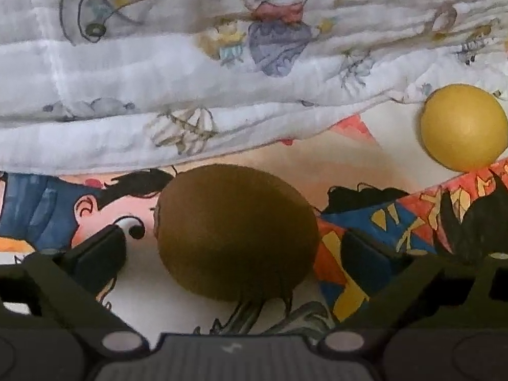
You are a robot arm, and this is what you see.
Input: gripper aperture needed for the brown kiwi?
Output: 6.3 centimeters
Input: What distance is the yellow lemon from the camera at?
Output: 19.6 centimeters
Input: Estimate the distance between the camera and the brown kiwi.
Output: 12.5 centimeters
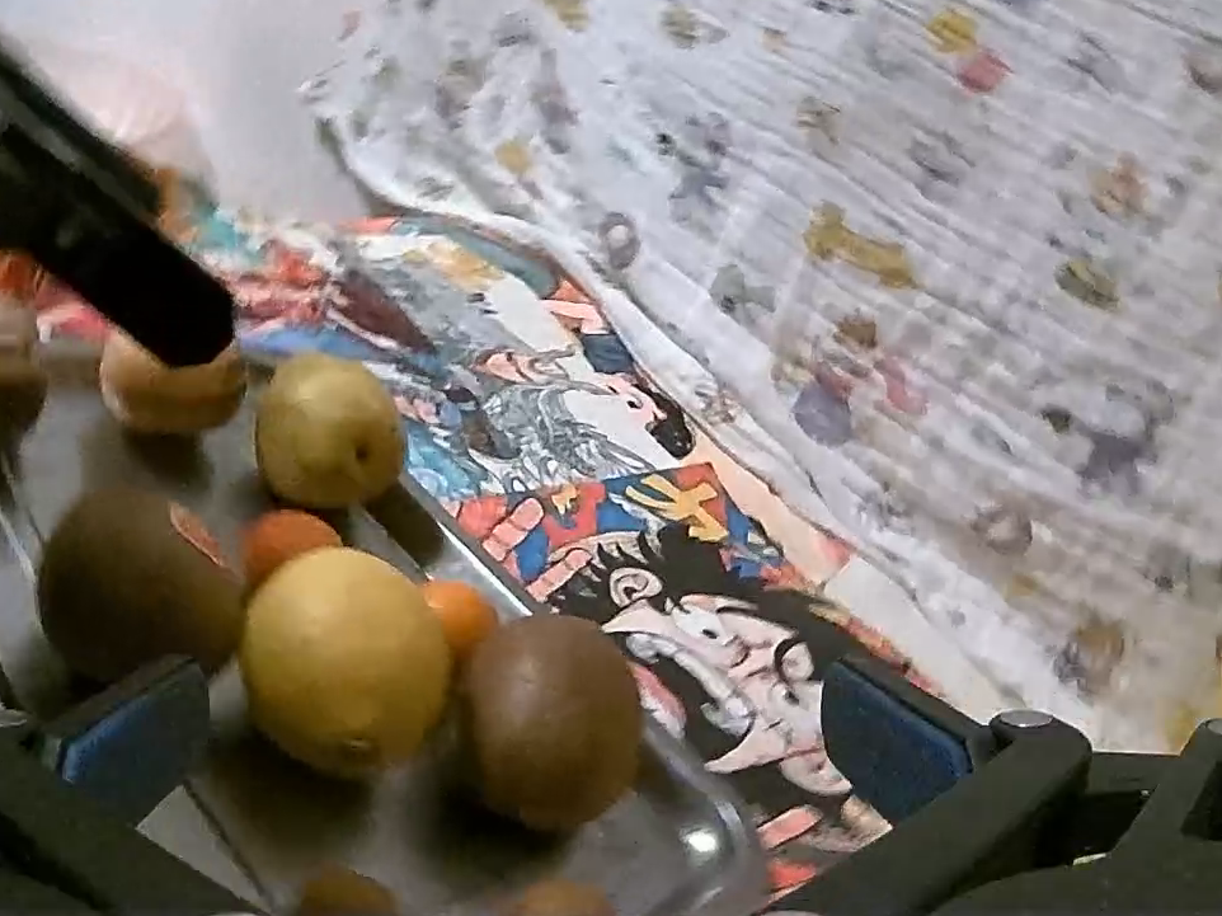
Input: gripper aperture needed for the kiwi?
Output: 5.1 centimeters
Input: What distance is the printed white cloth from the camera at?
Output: 45.1 centimeters
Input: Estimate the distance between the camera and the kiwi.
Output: 24.3 centimeters
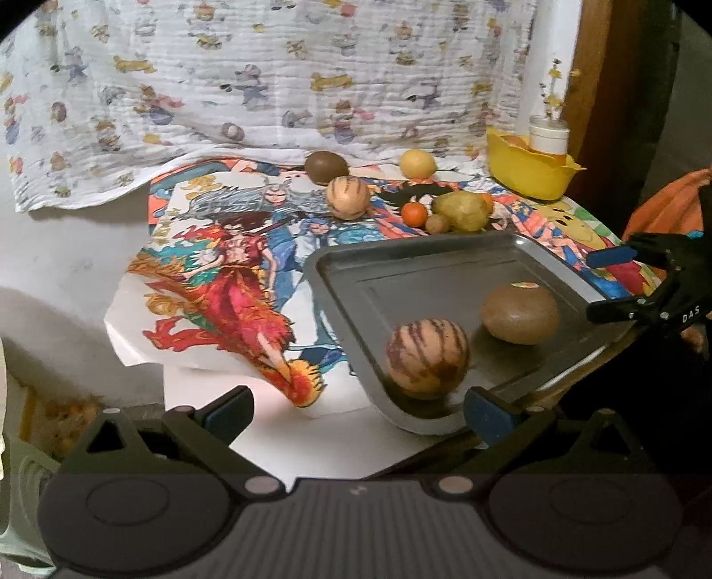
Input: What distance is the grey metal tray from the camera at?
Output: 30.0 centimeters
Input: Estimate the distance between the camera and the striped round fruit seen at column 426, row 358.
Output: 17.7 centimeters
